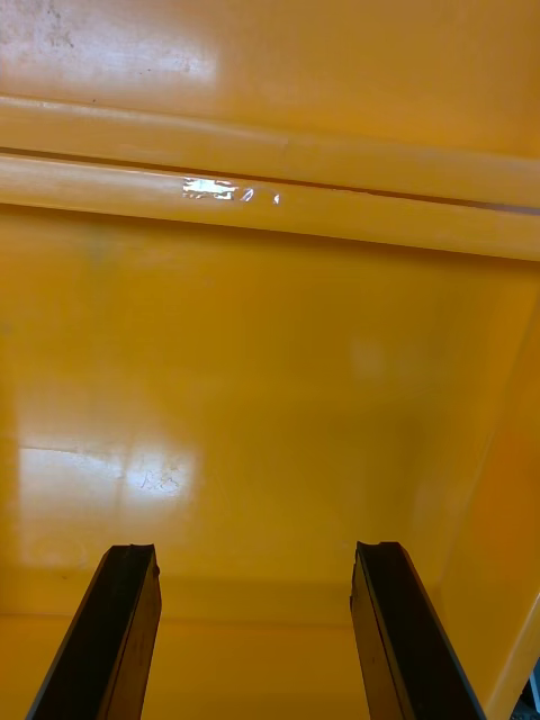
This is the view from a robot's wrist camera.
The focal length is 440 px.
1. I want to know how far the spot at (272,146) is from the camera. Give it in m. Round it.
0.14 metres
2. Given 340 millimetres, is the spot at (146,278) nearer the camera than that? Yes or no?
Yes
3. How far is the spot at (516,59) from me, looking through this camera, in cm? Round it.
19 centimetres
